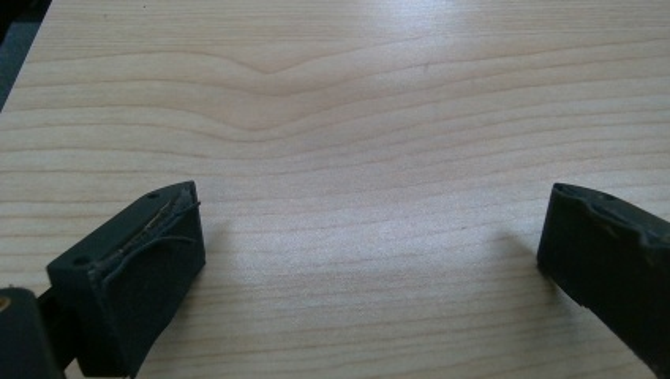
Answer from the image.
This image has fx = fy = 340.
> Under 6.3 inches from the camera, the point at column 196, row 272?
Yes
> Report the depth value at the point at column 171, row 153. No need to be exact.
~4 inches
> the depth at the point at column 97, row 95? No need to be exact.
~5 inches
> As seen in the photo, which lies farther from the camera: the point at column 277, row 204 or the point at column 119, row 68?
The point at column 119, row 68
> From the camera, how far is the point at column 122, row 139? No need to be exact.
~4 inches
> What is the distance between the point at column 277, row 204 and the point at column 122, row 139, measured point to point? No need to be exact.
~2 inches
